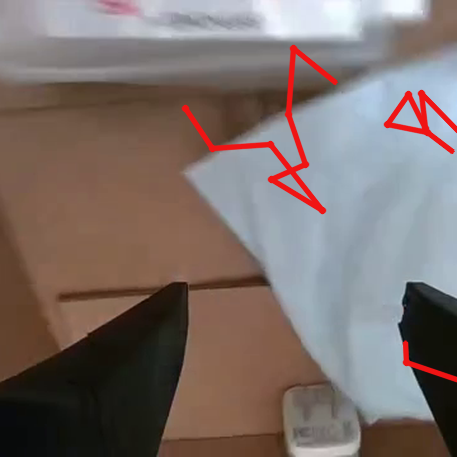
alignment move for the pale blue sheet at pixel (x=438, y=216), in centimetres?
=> right: 6.3 cm and up: 0.2 cm
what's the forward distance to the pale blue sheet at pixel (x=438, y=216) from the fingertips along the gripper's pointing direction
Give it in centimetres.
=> 6.4 cm
